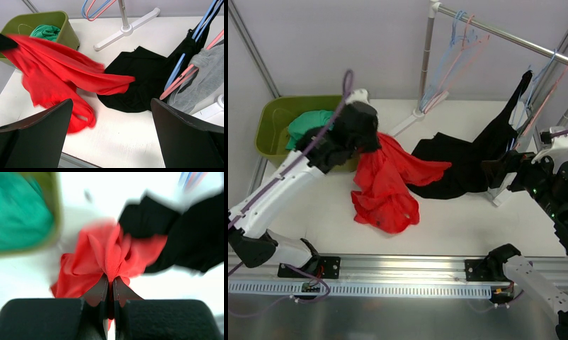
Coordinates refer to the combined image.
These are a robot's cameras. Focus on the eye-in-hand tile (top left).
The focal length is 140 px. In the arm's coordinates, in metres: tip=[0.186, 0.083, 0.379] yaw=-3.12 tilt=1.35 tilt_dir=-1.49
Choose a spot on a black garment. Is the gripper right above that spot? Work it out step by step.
Black garment: pixel (140, 80)
Spot straight below the gripper: (139, 136)
Error right in the picture ≈ 0.022 m
Error up in the picture ≈ 0.213 m
Picture right, in the arm's axes = (cos(yaw), sin(yaw)) = (cos(-3.12), sin(-3.12)) = (-1.000, -0.022)
Picture up, in the arm's axes = (-sin(yaw), cos(yaw)) = (0.022, -1.000)
Move = error right · picture right + error up · picture up = 0.022 · (-1.000, -0.022) + 0.213 · (0.022, -1.000) = (-0.017, -0.213) m
New position = tip + move = (0.186, 0.083) + (-0.017, -0.213) = (0.169, -0.130) m
Length of the move = √((-0.017)² + (-0.213)²) = 0.214 m
Lined up (within 0.02 m)? 0.214 ≥ 0.02, so no
